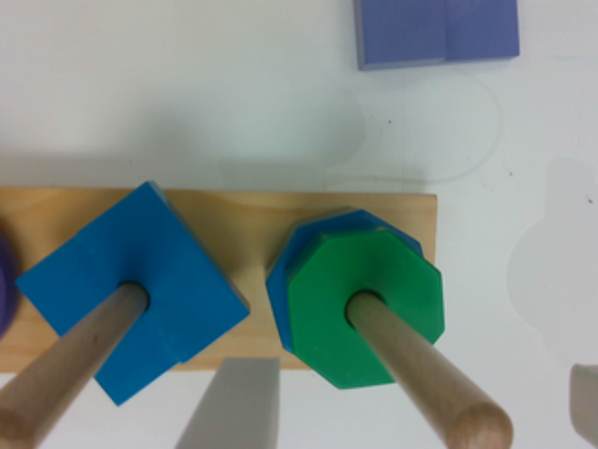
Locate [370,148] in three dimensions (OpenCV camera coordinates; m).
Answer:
(0.036, -0.038, 0.293)

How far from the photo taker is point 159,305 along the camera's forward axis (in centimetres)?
23.6

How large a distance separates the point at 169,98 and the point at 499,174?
0.173 meters

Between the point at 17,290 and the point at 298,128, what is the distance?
0.498ft

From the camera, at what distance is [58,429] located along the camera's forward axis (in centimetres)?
29.4

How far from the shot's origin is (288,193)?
273 mm

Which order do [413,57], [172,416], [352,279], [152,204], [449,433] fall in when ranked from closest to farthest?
[449,433] → [352,279] → [152,204] → [413,57] → [172,416]

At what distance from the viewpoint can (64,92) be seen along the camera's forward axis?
11.05 inches

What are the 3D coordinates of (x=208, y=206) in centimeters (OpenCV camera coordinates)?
(-4.4, -0.8, 27.0)

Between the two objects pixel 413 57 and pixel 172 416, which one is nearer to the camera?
pixel 413 57

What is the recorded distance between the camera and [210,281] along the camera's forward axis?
0.236m

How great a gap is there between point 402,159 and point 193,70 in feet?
0.375

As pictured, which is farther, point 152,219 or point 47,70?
point 47,70

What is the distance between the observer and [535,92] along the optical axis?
297 mm

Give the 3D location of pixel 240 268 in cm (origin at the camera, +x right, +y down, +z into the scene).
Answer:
(-2.9, 2.2, 27.4)

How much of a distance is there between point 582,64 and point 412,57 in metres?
0.095

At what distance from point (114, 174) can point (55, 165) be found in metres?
0.029

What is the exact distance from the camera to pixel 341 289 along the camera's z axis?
20.1cm

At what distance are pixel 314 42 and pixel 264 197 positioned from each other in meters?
0.083

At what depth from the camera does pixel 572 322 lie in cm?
30.8

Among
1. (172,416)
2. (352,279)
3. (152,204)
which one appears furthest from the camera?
(172,416)

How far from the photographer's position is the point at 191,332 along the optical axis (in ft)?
0.781

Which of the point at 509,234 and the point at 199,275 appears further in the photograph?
the point at 509,234
